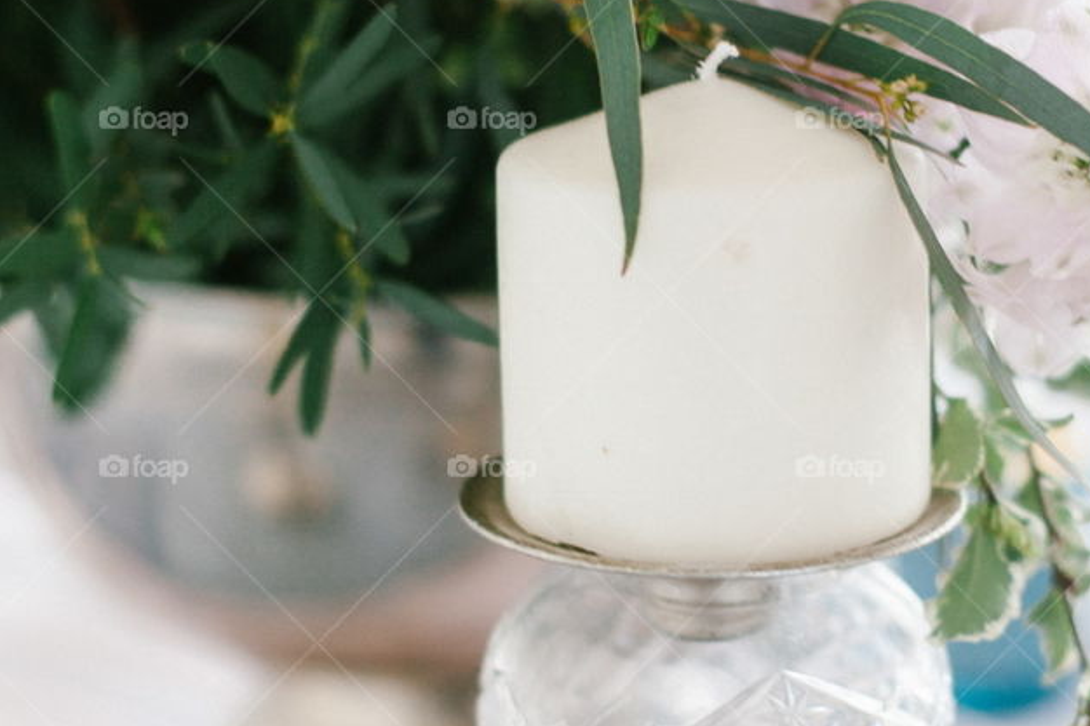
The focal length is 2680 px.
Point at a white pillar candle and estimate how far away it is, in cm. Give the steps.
Pixel: (711, 335)
Endpoints: (653, 94), (765, 563)
Size in the image = sqrt((765 - 653)^2 + (563 - 94)^2) = 482 px
Actual size ≈ 7.8 cm
Distance from the camera = focal length * actual size / size in the image = 2680 * 7.8 / 482 = 43.4 cm
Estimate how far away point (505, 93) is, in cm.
55.0
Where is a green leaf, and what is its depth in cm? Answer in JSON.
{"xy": [608, 33], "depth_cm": 41.4}
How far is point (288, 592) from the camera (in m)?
0.585
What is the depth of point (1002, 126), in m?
0.421
